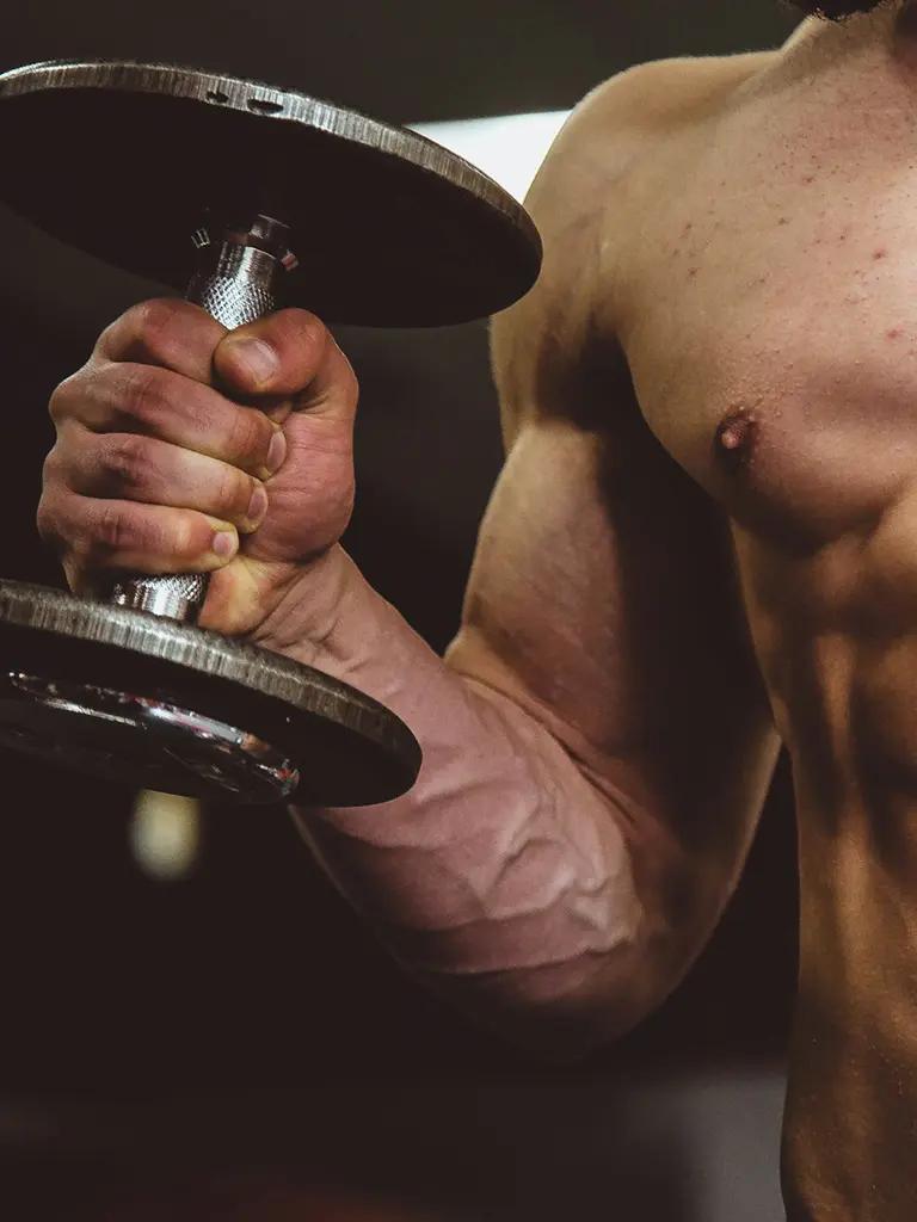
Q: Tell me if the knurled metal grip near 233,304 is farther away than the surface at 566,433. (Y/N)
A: N.
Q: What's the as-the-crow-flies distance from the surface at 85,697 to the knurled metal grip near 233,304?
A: 12.8 centimetres.
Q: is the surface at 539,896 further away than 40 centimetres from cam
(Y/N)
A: Y.
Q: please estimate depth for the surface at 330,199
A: 59.9 centimetres.
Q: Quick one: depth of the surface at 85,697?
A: 58.7 centimetres.
